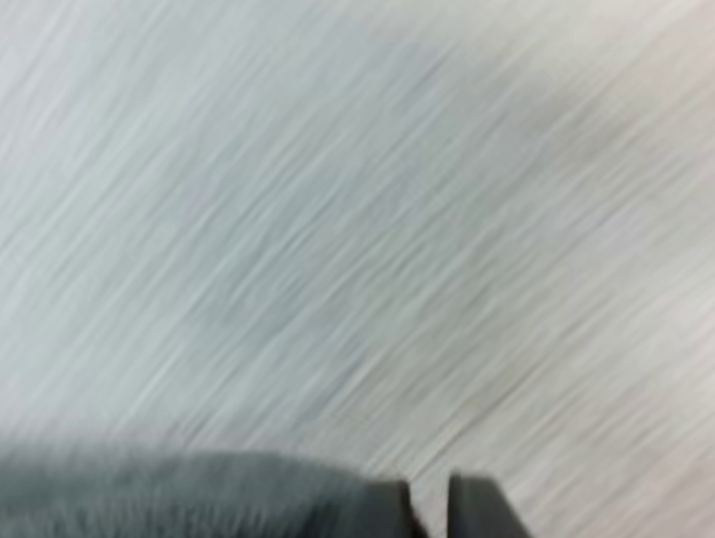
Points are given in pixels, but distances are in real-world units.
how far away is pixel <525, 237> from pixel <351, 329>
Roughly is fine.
37mm.
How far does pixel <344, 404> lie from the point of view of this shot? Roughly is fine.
159mm.
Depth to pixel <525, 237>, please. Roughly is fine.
165mm.
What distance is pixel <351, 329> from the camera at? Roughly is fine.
161mm.
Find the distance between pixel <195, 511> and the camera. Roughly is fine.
146mm.
